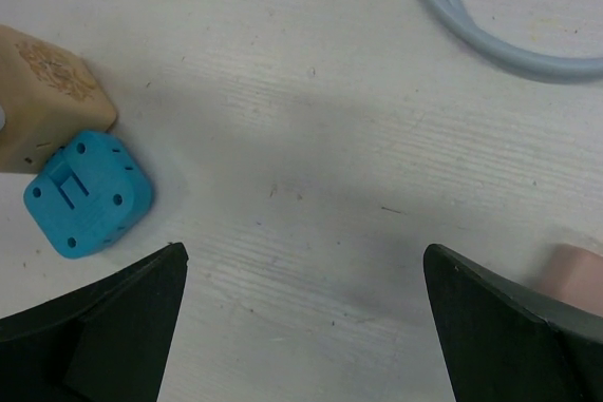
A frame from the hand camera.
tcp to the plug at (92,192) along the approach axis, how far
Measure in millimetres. Approx. 68 millimetres.
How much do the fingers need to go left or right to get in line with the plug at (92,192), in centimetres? 12 centimetres to the left to line up with the plug at (92,192).
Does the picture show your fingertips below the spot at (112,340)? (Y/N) N.
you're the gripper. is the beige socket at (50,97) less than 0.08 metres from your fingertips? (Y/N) N
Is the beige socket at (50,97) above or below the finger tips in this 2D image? The beige socket at (50,97) appears above the finger tips in the 2D image.
